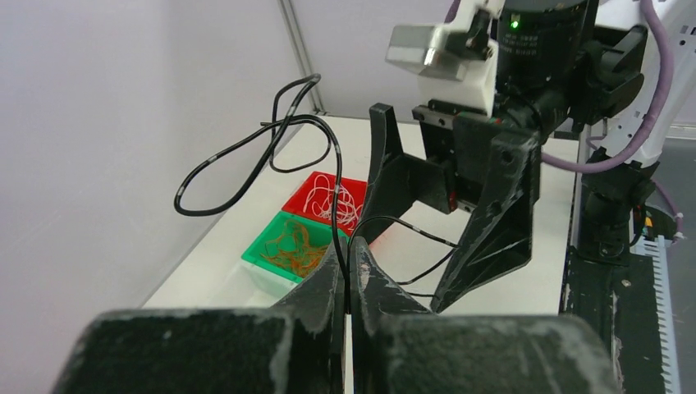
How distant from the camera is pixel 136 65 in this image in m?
0.633

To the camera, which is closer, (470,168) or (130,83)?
(470,168)

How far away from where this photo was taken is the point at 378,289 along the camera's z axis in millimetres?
88

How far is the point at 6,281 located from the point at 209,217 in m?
0.364

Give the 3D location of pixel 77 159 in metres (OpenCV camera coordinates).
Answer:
(-0.453, -0.063, 0.575)

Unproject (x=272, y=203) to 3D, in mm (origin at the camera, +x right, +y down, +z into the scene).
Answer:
(-189, 14, 827)

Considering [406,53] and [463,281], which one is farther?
[463,281]

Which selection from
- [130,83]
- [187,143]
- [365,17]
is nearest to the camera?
[130,83]

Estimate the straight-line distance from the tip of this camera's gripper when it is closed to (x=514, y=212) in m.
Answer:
0.136

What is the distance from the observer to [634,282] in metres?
0.524

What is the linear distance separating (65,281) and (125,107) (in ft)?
1.028

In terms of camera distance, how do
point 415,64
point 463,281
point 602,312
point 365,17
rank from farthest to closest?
1. point 365,17
2. point 602,312
3. point 463,281
4. point 415,64

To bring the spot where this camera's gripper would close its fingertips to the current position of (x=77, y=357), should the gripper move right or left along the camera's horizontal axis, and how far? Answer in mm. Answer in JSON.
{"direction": "left", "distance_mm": 22}

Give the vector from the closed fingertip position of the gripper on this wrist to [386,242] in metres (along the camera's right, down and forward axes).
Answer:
(0.065, 0.067, 0.531)

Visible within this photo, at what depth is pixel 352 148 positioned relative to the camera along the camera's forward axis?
0.920 m

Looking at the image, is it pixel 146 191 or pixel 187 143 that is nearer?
pixel 146 191

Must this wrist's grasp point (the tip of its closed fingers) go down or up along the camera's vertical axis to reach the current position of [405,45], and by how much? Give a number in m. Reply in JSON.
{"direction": "up", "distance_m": 0.113}

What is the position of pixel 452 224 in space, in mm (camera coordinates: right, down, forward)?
(188, 50, 676)

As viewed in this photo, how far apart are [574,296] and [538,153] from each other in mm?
435

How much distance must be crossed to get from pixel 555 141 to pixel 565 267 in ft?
1.070

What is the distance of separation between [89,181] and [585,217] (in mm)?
853

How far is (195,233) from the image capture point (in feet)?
2.631

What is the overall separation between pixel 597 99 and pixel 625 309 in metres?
0.374

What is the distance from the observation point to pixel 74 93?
0.557 metres

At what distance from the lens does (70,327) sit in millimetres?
606

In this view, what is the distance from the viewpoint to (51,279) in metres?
0.569

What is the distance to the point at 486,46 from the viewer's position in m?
0.211
